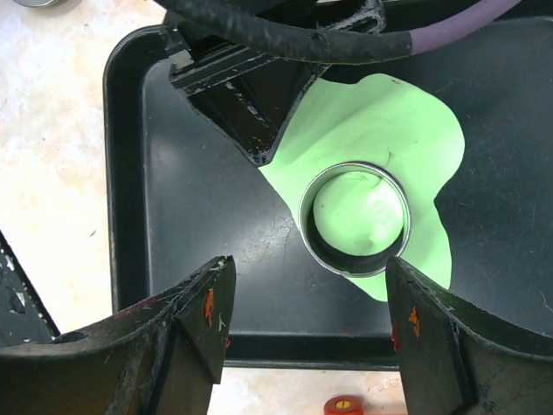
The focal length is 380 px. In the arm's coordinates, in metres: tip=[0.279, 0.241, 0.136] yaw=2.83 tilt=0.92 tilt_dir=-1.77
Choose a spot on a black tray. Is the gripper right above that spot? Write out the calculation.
Black tray: pixel (515, 262)
Where the gripper would land: (335, 247)
Error right in the image ≈ 0.120 m
Error up in the image ≈ -0.008 m
Image right, in the arm's axes = (cos(yaw), sin(yaw)) = (cos(2.83), sin(2.83)) = (-0.952, 0.307)
Image up, in the arm's axes = (-sin(yaw), cos(yaw)) = (-0.307, -0.952)
Move = error right × image right + error up × image up = 0.120 × (-0.952, 0.307) + (-0.008) × (-0.307, -0.952) = (-0.112, 0.044) m
Target = tip + move = (0.279, 0.241) + (-0.112, 0.044) = (0.167, 0.285) m
Length of the move = √((-0.112)² + 0.044²) = 0.120 m
Lined up (within 0.02 m)? 0.120 ≥ 0.02, so no
